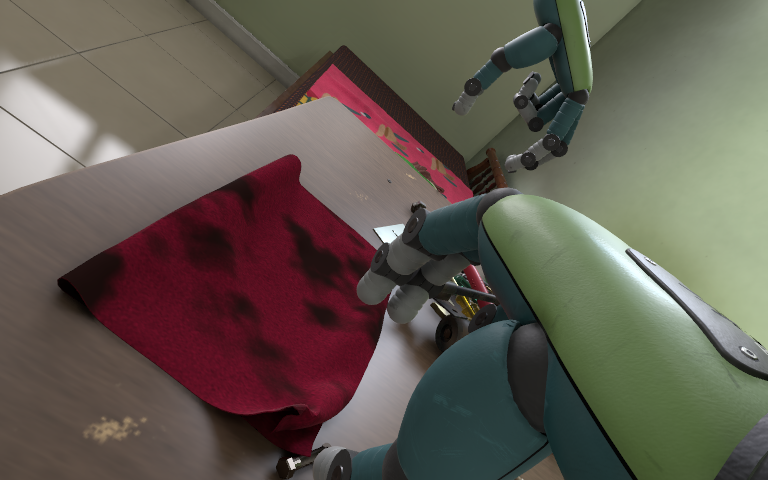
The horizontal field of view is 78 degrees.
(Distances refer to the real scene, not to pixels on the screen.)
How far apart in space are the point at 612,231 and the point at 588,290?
1482 mm

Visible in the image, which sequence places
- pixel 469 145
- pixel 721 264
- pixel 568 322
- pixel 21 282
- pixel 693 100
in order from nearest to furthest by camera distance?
pixel 568 322 → pixel 21 282 → pixel 721 264 → pixel 693 100 → pixel 469 145

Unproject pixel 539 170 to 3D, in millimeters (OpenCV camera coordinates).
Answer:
(669, -299, 2046)

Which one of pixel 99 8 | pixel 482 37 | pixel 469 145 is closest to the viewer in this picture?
pixel 99 8

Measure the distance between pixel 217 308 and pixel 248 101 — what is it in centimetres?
216.8

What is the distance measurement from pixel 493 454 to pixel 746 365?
0.155 feet

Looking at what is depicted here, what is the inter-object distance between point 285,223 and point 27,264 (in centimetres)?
18.3

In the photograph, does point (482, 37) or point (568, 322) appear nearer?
point (568, 322)

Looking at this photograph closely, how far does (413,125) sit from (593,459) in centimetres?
234.2

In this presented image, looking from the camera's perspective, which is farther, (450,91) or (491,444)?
(450,91)

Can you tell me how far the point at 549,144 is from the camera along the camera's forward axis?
0.44m

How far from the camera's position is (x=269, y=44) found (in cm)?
259.1

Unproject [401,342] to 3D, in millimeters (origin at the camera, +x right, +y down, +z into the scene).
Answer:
(14, 83, 384)

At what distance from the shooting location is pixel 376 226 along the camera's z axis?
49.2cm

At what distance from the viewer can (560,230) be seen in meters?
0.11

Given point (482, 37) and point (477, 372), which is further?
point (482, 37)

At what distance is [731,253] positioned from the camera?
1066 millimetres

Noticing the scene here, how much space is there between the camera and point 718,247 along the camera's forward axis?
3.616 feet

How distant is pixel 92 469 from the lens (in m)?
0.18

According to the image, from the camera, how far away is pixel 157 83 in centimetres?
180.9

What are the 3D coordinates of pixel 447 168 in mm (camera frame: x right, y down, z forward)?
(297, -334, 2222)

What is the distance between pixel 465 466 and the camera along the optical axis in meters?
0.10

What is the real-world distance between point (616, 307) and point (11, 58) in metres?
1.78
